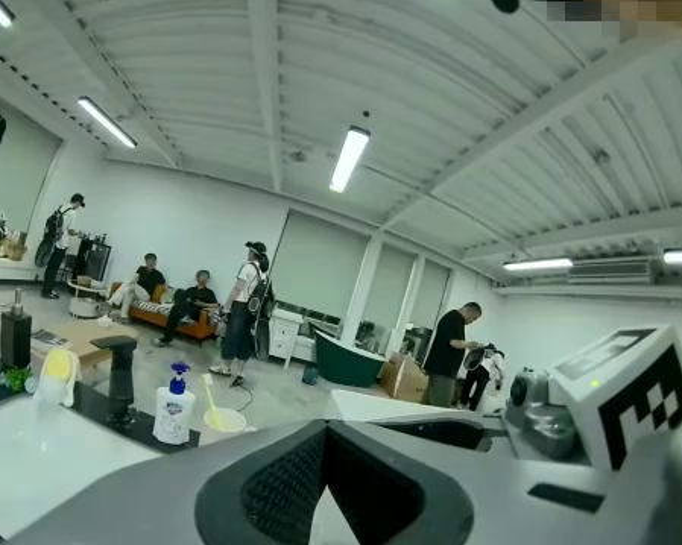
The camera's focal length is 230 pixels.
- Check which of the surface at (296, 441) and the surface at (400, 107) is farther from the camera.
= surface at (400, 107)
- distance camera the surface at (164, 365)
Use feet. Leave out the unit.
= 5.9
- Find the distance between the surface at (161, 369) and the camera. Use feet. Leave out the unit.
= 5.6
